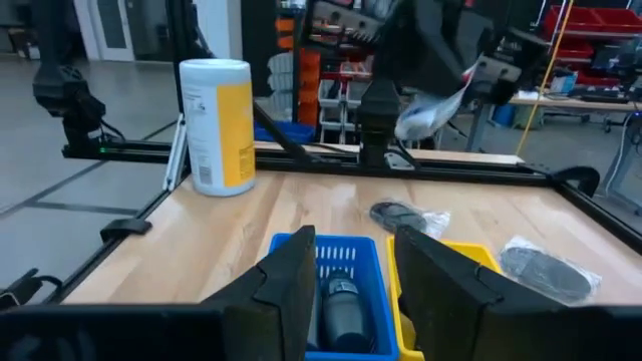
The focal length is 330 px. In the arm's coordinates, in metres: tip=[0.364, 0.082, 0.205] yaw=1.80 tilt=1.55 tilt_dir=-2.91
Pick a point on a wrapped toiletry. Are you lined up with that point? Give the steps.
Wrapped toiletry: pixel (433, 109)
Spot straight below the gripper: below the picture
Offset right in the picture ~ 0.058 m
Offset up in the picture ~ 0.114 m
Picture right, in the arm's axes = (cos(yaw), sin(yaw)) = (cos(1.80), sin(1.80)) = (-0.227, 0.974)
Picture up, in the arm's axes = (-sin(yaw), cos(yaw)) = (-0.974, -0.227)
Move = offset right * picture right + offset up * picture up = 0.058 * (-0.227, 0.974) + 0.114 * (-0.974, -0.227) = (-0.124, 0.031) m
New position = tip + move = (0.364, 0.082) + (-0.124, 0.031) = (0.240, 0.113) m
Length of the move = sqrt((-0.124)**2 + 0.031**2) = 0.128 m
Lined up (within 0.02 m)? 0.128 >= 0.02, so no
